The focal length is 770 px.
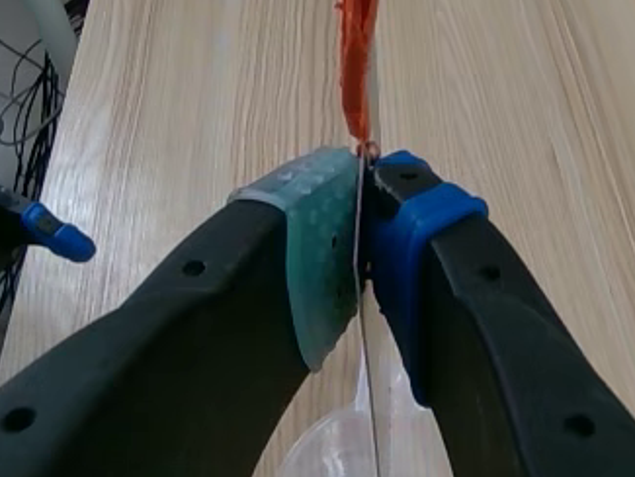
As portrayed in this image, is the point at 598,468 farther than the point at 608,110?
No

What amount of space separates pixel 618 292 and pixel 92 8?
1.537 feet

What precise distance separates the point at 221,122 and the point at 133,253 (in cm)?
11.7

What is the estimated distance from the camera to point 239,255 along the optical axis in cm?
9.3

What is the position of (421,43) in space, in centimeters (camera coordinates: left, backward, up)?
(-8.1, -58.6, 15.2)

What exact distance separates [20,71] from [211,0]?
1.068 metres

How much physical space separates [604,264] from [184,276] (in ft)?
1.370

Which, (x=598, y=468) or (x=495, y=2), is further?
(x=495, y=2)

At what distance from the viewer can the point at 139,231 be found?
20.09 inches

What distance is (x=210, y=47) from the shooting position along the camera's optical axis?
0.605m

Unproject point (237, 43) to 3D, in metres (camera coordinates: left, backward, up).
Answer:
(0.062, -0.605, 0.153)

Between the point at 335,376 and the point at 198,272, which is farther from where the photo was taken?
the point at 335,376

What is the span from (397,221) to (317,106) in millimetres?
461

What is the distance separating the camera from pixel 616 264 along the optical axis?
0.459 m

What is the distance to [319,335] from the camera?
0.117 metres

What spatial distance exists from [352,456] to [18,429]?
36.0 cm

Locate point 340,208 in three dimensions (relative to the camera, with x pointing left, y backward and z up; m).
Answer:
(-0.004, -0.117, 0.005)

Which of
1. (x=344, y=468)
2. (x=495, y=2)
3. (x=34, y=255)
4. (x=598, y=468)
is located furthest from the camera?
(x=495, y=2)

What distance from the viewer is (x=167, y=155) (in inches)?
21.45

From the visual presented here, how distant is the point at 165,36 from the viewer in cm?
61.7

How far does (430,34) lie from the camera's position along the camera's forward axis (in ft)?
1.945

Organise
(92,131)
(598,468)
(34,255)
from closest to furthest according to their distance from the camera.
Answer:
(598,468) → (34,255) → (92,131)

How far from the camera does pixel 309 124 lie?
1.803 ft
